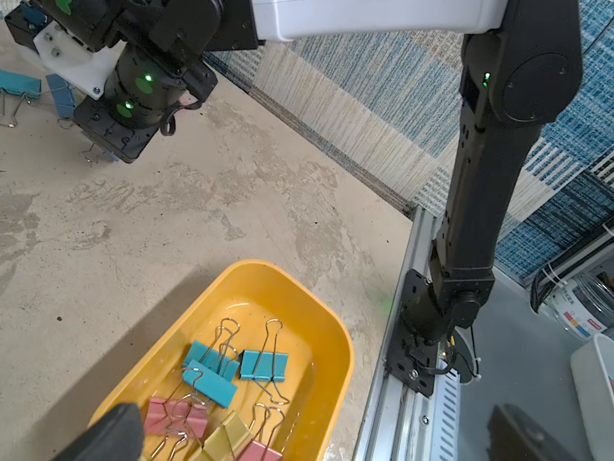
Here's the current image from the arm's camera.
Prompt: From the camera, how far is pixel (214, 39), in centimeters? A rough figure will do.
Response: 27 centimetres

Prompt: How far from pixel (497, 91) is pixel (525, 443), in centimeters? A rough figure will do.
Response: 27 centimetres

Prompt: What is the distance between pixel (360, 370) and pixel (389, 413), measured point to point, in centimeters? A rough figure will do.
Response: 6 centimetres

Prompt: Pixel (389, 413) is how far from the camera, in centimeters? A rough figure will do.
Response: 44 centimetres

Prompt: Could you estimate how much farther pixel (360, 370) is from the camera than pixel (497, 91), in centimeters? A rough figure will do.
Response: 18 centimetres

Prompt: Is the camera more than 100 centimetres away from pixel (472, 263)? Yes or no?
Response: No

